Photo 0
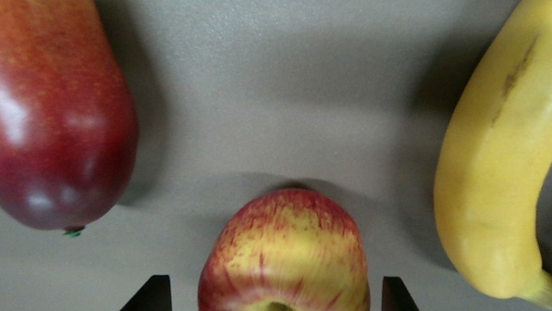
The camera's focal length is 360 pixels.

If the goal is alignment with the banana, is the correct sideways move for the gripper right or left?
right

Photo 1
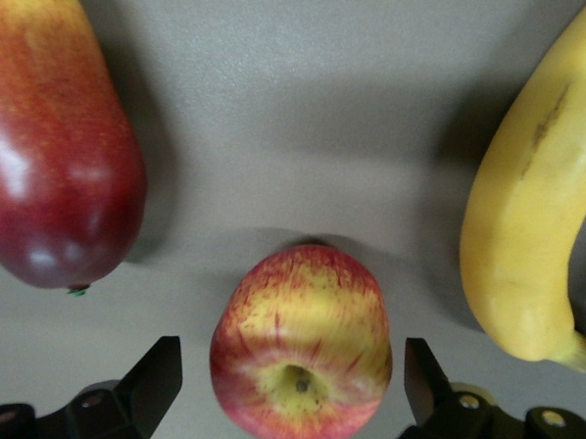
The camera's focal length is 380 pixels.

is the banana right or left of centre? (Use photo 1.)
right

